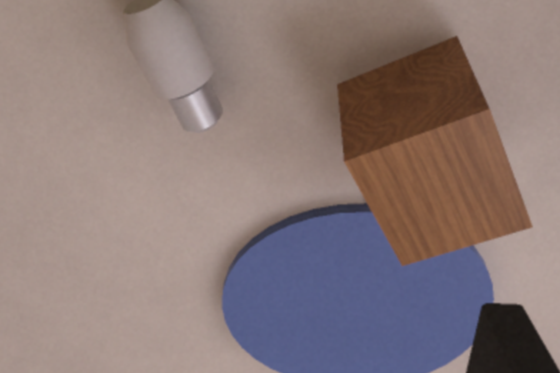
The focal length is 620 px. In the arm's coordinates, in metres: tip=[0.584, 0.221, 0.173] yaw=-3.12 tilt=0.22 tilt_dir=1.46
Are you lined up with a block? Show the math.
Block: pixel (429, 155)
Spot straight below the gripper: (233, 42)
Offset right in the image: about 0.046 m
Offset up in the image: about -0.007 m
Image right, in the arm's axes = (cos(yaw), sin(yaw)) = (cos(-3.12), sin(-3.12)) = (-1.000, -0.022)
Image up, in the arm's axes = (-sin(yaw), cos(yaw)) = (0.022, -1.000)
Move = offset right * image right + offset up * image up = 0.046 * (-1.000, -0.022) + (-0.007) * (0.022, -1.000) = (-0.046, 0.006) m
New position = tip + move = (0.584, 0.221) + (-0.046, 0.006) = (0.538, 0.227) m
Distance to move = sqrt((-0.046)^2 + 0.006^2) = 0.046 m
Lined up (within 0.02 m)? 0.046 >= 0.02, so no
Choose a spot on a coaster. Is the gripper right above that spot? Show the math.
Coaster: pixel (350, 300)
Spot straight below the gripper: (233, 42)
Offset right in the image: about 0.041 m
Offset up in the image: about -0.094 m
Image right, in the arm's axes = (cos(yaw), sin(yaw)) = (cos(-3.12), sin(-3.12)) = (-1.000, -0.022)
Image up, in the arm's axes = (-sin(yaw), cos(yaw)) = (0.022, -1.000)
Move = offset right * image right + offset up * image up = 0.041 * (-1.000, -0.022) + (-0.094) * (0.022, -1.000) = (-0.043, 0.093) m
New position = tip + move = (0.584, 0.221) + (-0.043, 0.093) = (0.541, 0.314) m
Distance to move = sqrt((-0.043)^2 + 0.093^2) = 0.102 m
Lined up (within 0.02 m)? 0.102 >= 0.02, so no
